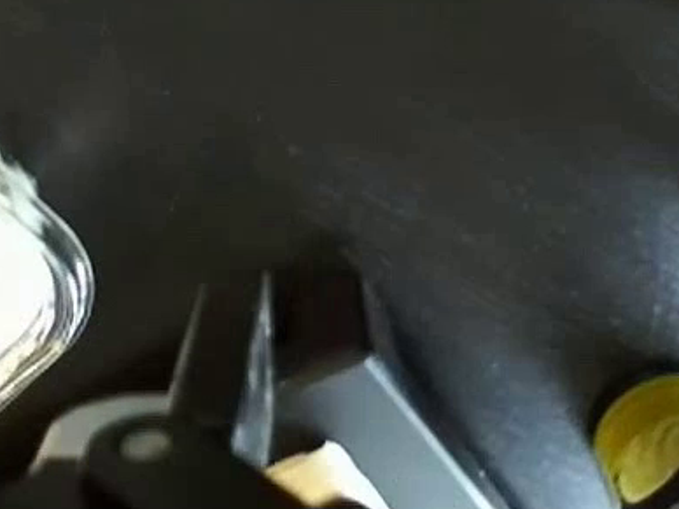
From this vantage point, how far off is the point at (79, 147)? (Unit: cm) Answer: ~40.5 centimeters
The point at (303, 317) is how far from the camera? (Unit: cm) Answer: ~42.7 centimeters
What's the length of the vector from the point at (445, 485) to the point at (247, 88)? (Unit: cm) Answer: ~14.4 centimeters
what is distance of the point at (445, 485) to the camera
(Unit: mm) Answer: ~424 millimeters
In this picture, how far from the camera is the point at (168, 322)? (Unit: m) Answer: ~0.436 meters
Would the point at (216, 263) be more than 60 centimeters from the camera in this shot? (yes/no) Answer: no
